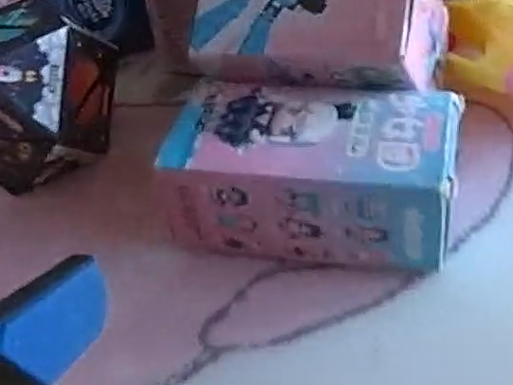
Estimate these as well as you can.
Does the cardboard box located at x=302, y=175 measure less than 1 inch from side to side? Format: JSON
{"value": false}

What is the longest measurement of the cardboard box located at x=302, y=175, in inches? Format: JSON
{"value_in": 3}

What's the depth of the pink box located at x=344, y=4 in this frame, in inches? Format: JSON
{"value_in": 8}

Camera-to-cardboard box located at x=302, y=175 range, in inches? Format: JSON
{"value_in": 7}

